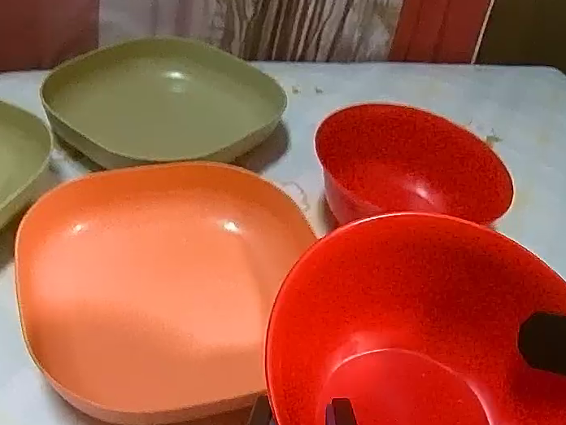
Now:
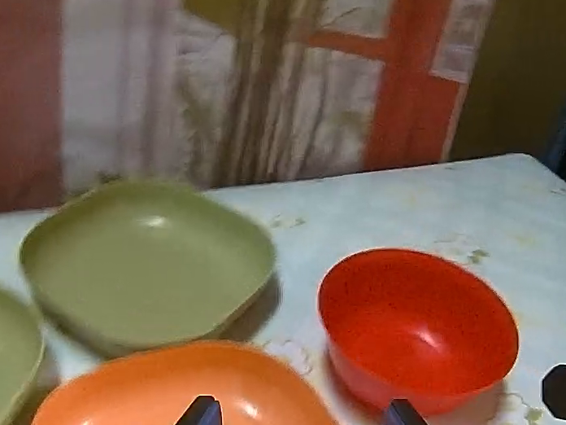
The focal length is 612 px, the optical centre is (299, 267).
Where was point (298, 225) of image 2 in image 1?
[316, 94]
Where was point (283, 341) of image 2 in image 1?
[283, 184]
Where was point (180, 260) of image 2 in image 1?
[194, 108]
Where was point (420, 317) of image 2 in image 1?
[420, 177]
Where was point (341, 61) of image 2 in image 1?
out of view
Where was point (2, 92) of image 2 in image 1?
out of view
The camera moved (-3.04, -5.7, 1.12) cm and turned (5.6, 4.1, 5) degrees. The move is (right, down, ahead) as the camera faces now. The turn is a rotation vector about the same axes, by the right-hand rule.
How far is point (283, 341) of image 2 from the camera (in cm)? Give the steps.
In image 1: (283, 184)
Lens distortion: small
Corrected for the turn = (283, 184) rotated by (-5.6, -4.1, -5) degrees = (235, 248)
Disparity in y = 248 - 341 = -93 px
Pixels from centre = 248 - 267 = -19 px
Depth = (focal length · move down - pixels from centre · move ahead) / disparity = (612 · (-5.7) - (-19) · 1.12) / (-93) = (-3488.4 - (-21.28)) / (-93) = -3467.12 / (-93) = 37.3 cm
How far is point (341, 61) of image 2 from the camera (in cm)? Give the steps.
In image 1: out of view, so can't triangulate
Depth by eye ≈ 52.2 cm
